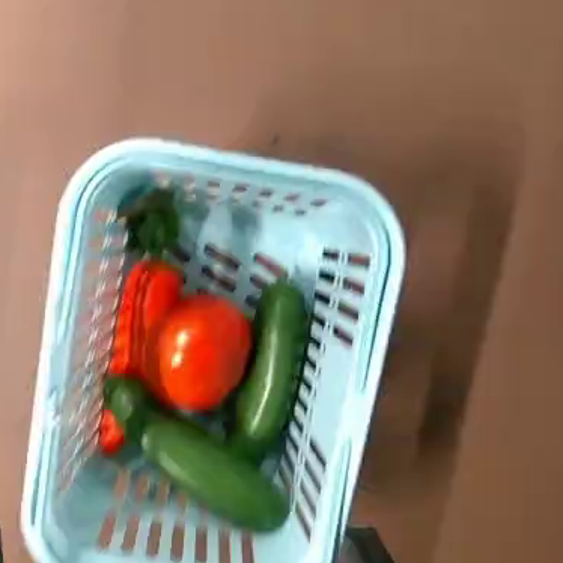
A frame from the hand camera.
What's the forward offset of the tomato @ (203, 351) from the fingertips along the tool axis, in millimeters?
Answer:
270 mm
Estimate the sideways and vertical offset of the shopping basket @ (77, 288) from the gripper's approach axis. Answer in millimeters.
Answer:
70 mm to the left; 56 mm up
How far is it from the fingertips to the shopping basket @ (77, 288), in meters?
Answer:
0.216 m
